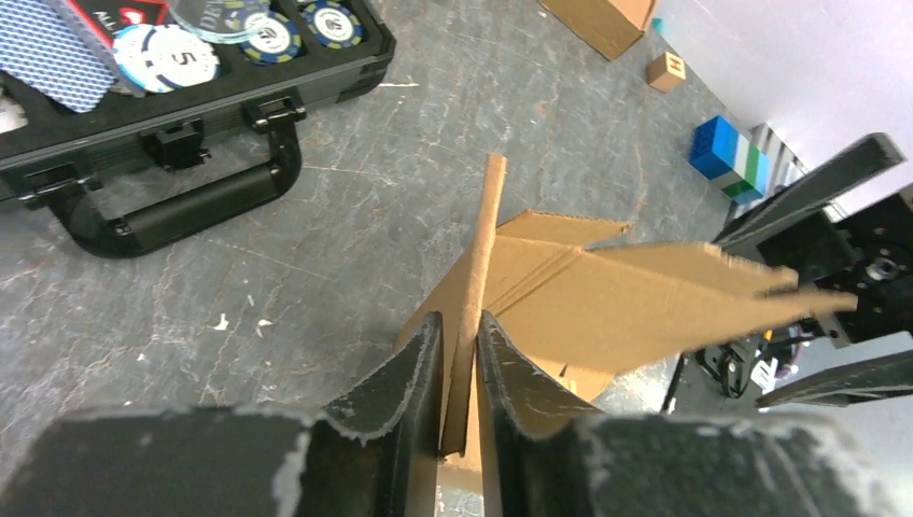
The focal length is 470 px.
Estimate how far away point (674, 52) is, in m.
0.632
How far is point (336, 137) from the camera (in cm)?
36.5
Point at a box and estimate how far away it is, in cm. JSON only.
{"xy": [730, 162], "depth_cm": 54.8}
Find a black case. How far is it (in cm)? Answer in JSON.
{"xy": [71, 150], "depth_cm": 23.3}
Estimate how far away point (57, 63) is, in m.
0.243
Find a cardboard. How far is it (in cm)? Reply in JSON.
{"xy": [666, 67], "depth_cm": 54.5}
